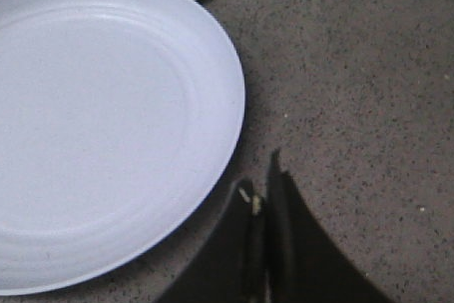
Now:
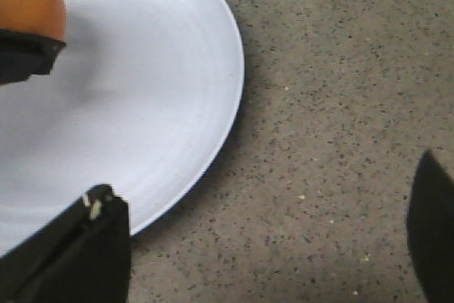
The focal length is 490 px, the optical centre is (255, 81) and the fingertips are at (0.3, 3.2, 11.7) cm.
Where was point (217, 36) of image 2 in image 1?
[219, 67]
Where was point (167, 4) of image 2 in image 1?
[171, 38]
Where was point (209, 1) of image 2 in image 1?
[211, 35]
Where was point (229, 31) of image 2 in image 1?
[231, 62]
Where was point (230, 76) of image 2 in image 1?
[232, 105]
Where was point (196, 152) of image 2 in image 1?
[199, 177]
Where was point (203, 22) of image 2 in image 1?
[206, 54]
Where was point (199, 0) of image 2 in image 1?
[202, 34]
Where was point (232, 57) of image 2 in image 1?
[234, 87]
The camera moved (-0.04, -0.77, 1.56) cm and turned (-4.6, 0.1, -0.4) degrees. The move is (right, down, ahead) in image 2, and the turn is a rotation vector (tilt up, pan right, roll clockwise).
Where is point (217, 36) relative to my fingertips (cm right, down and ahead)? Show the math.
In image 1: (219, 67)
Lens distortion: small
With the camera's turn undone = (219, 67) rotated by (4.6, -0.1, 0.4) degrees = (218, 27)
Disparity in y = 27 - 36 = -9 px, too small to triangulate
Depth by eye ≈ 30.6 cm
Right of the camera = (x - centre x) * depth / focal length = (217 - 255) * 30.6 / 490 = -2.4 cm
Down from the camera = (y - centre y) * depth / focal length = (36 - 81) * 30.6 / 490 = -2.8 cm
From the fingertips = (right, down, depth) - fingertips = (-2.4, -2.8, 30.6) - (0.3, 3.2, 11.7) = (-2.7, -6.0, 18.9) cm
Would the fingertips close on that exact spot? no
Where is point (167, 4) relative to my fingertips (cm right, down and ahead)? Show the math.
In image 1: (171, 38)
Lens distortion: small
With the camera's turn undone = (171, 38) rotated by (4.6, -0.1, 0.4) degrees = (170, -3)
Disparity in y = -3 - 4 = -7 px, too small to triangulate
Depth by eye ≈ 33.0 cm
Right of the camera = (x - centre x) * depth / focal length = (167 - 255) * 33.0 / 490 = -5.9 cm
Down from the camera = (y - centre y) * depth / focal length = (4 - 81) * 33.0 / 490 = -5.2 cm
From the fingertips = (right, down, depth) - fingertips = (-5.9, -5.2, 33.0) - (0.3, 3.2, 11.7) = (-6.2, -8.4, 21.3) cm
Would the fingertips close on that exact spot? no
